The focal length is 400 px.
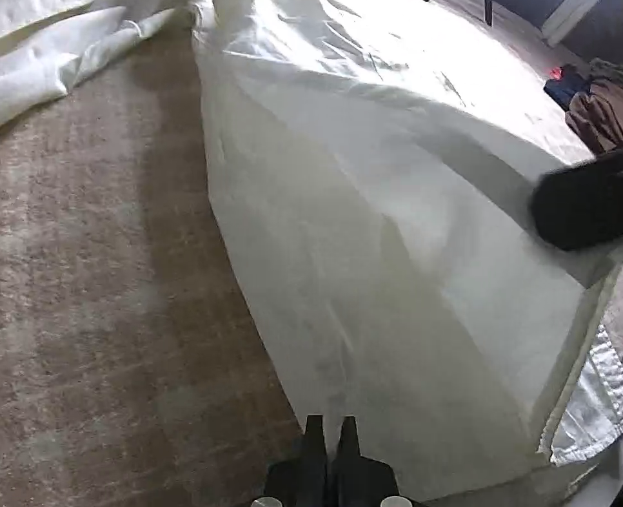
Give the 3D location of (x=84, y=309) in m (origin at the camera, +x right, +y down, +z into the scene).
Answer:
(-0.079, 0.016, 0.120)

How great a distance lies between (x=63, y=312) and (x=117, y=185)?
5.8 centimetres

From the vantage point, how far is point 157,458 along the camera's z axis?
0.344 ft

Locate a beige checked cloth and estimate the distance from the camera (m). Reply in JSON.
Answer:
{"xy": [48, 305], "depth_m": 0.116}

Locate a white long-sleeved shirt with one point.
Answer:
(371, 175)

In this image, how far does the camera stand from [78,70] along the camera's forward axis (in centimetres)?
16.9

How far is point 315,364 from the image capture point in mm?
128

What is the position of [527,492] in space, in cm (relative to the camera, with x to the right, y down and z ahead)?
(9.4, 10.0, 13.0)

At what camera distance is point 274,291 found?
139mm

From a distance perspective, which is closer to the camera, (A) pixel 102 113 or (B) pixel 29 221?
(B) pixel 29 221

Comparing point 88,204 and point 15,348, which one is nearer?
point 15,348

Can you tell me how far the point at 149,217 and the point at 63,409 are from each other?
0.079 m

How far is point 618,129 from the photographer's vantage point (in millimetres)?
432

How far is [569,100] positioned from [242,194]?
1.827 feet

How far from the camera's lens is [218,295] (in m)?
0.142

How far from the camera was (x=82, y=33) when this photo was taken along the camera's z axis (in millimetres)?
180

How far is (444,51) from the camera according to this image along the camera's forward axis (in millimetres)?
359

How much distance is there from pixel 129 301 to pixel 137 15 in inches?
7.75
